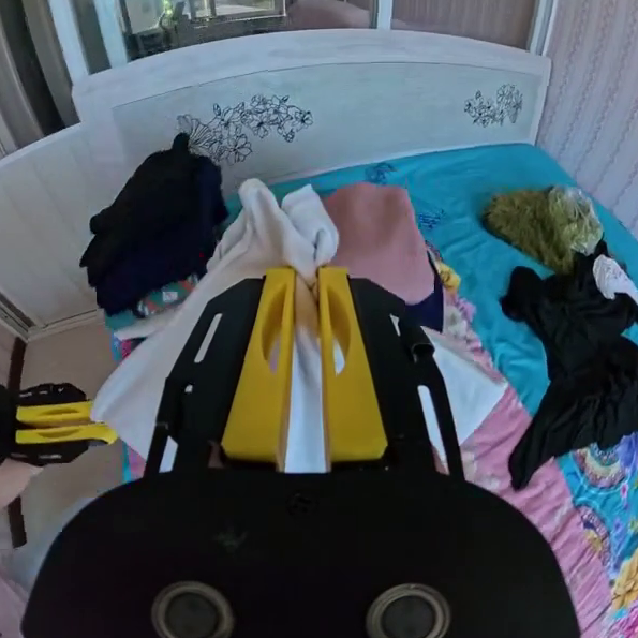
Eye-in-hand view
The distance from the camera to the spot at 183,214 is 399 mm.
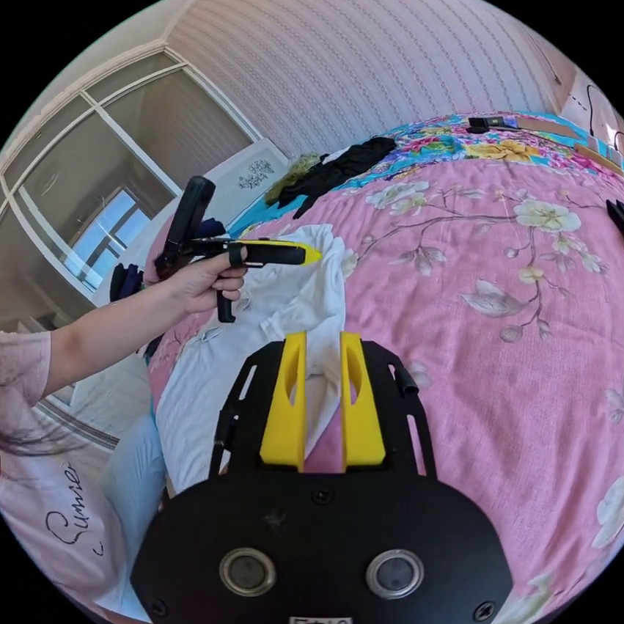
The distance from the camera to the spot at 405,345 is 160 mm.
